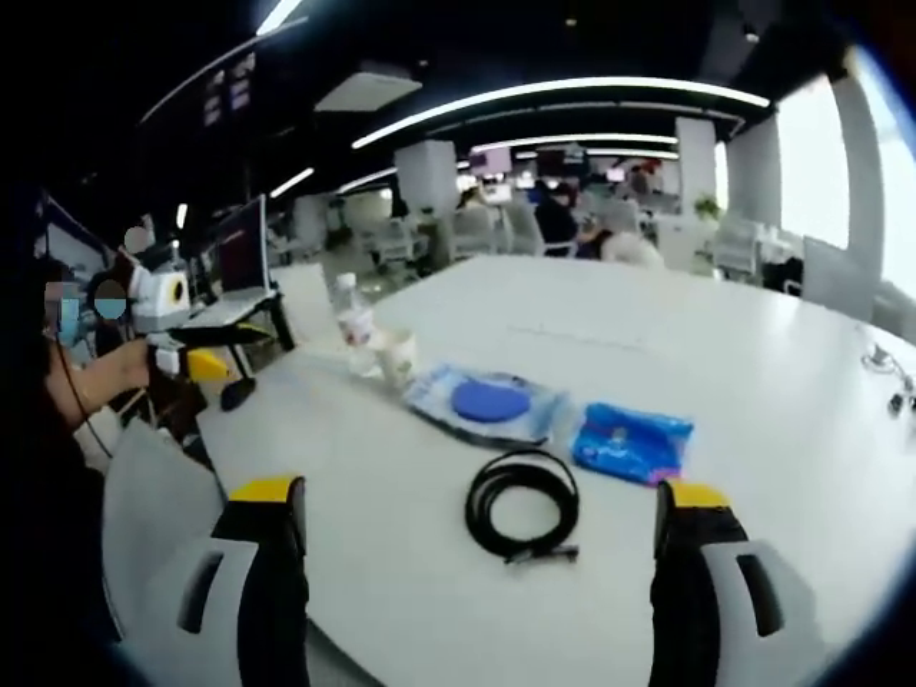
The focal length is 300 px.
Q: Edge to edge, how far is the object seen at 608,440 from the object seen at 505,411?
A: 1 inch.
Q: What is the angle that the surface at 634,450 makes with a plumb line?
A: 79 degrees.
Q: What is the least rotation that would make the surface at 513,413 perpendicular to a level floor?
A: 89 degrees.
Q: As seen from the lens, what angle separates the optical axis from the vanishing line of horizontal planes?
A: 28 degrees.
